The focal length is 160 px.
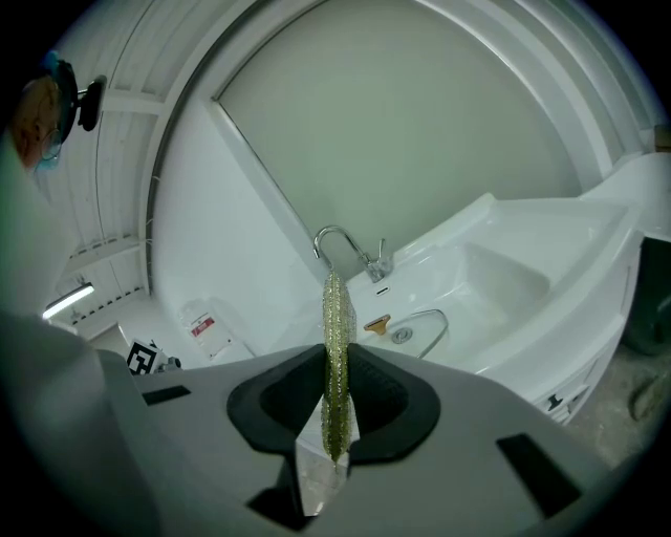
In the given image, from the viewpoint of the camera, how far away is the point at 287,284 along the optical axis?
78.3 centimetres

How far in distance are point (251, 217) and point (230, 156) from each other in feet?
1.25

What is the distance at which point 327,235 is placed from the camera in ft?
2.62

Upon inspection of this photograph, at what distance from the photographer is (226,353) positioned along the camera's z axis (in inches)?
40.20

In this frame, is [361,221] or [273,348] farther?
[361,221]

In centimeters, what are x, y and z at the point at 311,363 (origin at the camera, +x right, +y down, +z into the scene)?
(-1.5, 5.6, 8.4)

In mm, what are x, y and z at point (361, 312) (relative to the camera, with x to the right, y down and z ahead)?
(86, 162, 559)

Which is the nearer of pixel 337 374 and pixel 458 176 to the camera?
pixel 337 374

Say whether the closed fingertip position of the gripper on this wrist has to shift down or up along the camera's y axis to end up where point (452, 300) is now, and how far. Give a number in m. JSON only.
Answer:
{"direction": "down", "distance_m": 0.045}

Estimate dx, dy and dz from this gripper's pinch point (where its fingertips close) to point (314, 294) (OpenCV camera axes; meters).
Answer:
(-0.106, 0.076, 0.643)

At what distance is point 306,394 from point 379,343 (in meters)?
0.46

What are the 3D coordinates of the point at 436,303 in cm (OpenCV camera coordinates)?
(31.1, 11.4, 44.3)

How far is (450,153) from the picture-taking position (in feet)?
1.71

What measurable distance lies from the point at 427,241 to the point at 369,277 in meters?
0.26

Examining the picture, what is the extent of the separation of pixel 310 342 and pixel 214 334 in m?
1.06

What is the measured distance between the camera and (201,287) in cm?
113.7

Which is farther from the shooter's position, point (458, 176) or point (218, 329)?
point (218, 329)

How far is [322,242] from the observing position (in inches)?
32.24

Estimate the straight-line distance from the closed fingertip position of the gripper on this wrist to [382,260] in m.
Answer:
0.43

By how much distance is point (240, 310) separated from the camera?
1.01m

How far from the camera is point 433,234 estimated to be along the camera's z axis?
20.37 inches

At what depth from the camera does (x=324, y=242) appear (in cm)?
81.5

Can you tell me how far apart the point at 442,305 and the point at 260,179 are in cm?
100.7

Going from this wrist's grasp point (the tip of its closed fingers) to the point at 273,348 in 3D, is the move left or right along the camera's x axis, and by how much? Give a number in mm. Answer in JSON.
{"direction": "left", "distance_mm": 270}

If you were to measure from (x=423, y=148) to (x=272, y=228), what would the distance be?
30.91 inches

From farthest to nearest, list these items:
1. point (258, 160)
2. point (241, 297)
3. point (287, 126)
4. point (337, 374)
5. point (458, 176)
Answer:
point (241, 297) > point (258, 160) > point (287, 126) > point (458, 176) > point (337, 374)

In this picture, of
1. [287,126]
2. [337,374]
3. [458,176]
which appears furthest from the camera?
[287,126]
